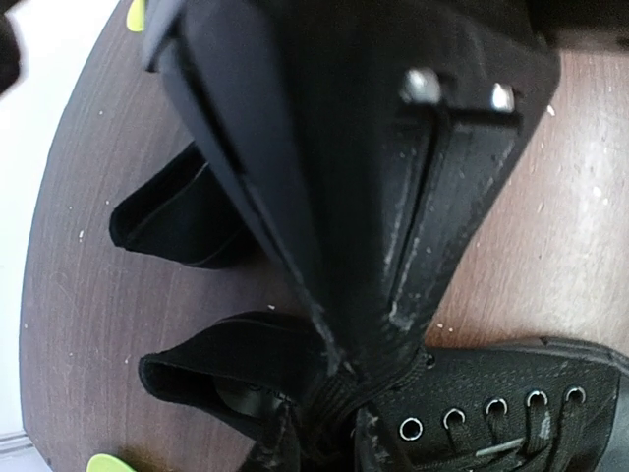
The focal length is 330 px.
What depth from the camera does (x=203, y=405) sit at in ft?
0.44

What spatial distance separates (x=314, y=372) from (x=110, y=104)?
350mm

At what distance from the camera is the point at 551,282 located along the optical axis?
0.14 meters

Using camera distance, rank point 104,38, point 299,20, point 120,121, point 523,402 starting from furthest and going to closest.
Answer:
point 104,38 → point 120,121 → point 523,402 → point 299,20

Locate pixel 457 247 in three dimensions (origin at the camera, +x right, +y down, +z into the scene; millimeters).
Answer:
(27, 0, 62)

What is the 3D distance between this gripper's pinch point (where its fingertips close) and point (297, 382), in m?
0.02

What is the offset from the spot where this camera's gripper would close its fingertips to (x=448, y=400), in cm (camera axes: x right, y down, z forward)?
(4.4, 0.3, 1.2)

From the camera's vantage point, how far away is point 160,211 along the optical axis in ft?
0.47

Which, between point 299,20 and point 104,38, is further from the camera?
point 104,38

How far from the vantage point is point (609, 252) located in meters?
0.13

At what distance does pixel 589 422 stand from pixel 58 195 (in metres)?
0.49

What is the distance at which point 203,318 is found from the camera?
0.672 feet

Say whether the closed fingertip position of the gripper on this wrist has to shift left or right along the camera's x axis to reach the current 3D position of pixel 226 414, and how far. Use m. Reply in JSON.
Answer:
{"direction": "left", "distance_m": 0.046}

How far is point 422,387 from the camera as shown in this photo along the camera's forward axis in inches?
4.19

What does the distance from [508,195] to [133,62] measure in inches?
14.84

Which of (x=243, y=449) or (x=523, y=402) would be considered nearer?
(x=523, y=402)

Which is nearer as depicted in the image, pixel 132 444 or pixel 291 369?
pixel 291 369

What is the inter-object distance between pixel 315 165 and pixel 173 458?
272 mm

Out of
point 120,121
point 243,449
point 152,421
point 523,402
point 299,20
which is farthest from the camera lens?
point 120,121

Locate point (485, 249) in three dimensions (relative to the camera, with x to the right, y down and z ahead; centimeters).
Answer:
(8.0, 0.2, 15.1)

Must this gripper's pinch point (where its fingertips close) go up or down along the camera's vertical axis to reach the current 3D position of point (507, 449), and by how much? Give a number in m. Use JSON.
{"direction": "down", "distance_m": 0.023}

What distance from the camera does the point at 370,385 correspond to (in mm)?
74

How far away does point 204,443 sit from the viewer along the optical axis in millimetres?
195

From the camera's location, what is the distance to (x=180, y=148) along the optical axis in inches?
9.14

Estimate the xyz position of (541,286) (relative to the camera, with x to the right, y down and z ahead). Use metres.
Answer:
(0.108, 0.020, 0.139)

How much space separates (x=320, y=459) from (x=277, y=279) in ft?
0.39

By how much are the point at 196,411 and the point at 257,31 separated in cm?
23.7
